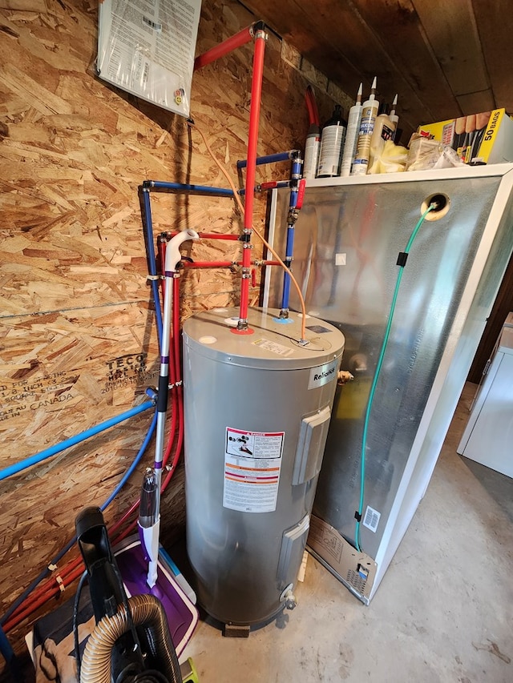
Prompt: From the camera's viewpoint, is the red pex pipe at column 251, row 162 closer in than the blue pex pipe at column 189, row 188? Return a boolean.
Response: True

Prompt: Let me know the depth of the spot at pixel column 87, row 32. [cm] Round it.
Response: About 94 cm

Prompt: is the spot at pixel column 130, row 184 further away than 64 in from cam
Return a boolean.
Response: False

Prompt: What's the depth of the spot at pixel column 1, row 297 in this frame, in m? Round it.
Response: About 0.96 m

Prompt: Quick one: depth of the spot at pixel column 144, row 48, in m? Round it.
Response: About 1.01 m

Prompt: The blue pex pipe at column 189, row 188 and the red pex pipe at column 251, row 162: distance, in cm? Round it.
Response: About 27 cm

